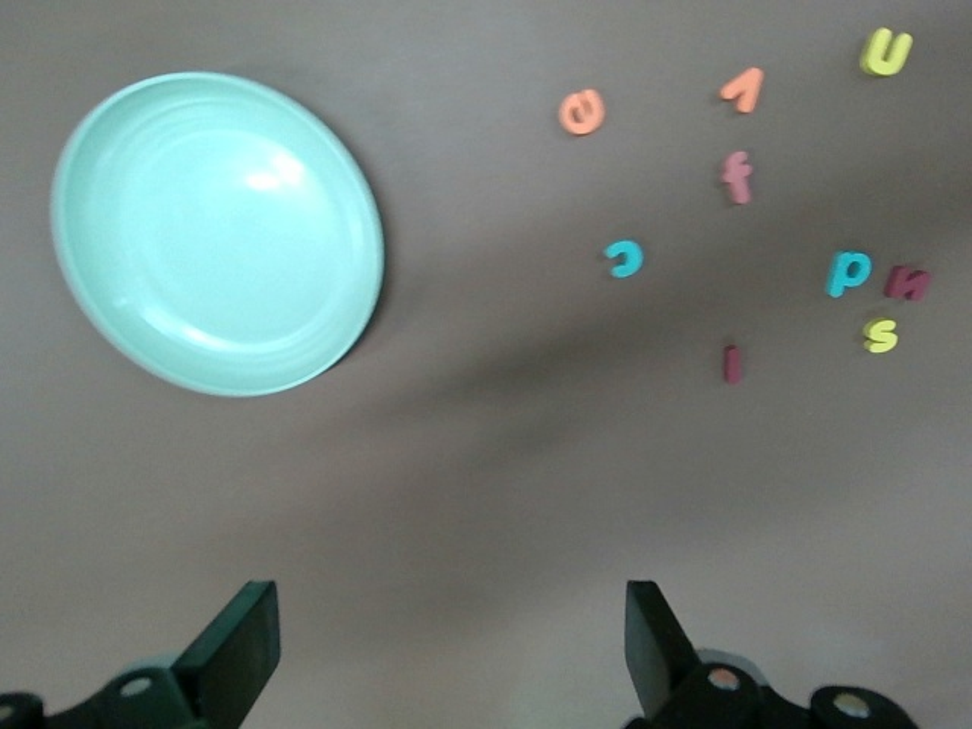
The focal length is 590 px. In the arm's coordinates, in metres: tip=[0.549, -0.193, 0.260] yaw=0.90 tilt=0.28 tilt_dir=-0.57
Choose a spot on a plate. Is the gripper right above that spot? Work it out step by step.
Plate: pixel (217, 224)
Spot straight below the gripper: (463, 325)
Gap right in the image ≈ -0.155 m
Gap up in the image ≈ 0.075 m
Image right, in the arm's axes = (cos(yaw), sin(yaw)) = (cos(0.90), sin(0.90)) = (0.622, 0.783)
Image up, in the arm's axes = (-sin(yaw), cos(yaw)) = (-0.783, 0.622)
Move = gap right × image right + gap up × image up = -0.155 × (0.622, 0.783) + 0.075 × (-0.783, 0.622) = (-0.155, -0.075) m
New position = tip + move = (0.549, -0.193) + (-0.155, -0.075) = (0.394, -0.268) m
Distance to move = √((-0.155)² + (-0.075)²) = 0.172 m
Lined up (within 0.02 m)? 0.172 ≥ 0.02, so no
